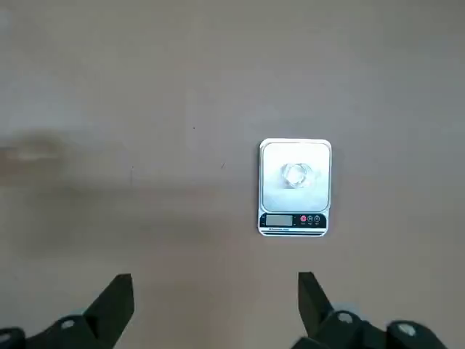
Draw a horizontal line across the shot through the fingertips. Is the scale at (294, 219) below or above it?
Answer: above
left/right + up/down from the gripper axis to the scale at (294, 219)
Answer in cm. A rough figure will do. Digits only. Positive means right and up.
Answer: [13, -8]
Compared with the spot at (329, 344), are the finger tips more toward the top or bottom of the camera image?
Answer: top
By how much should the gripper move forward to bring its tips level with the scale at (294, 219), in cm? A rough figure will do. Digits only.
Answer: 42
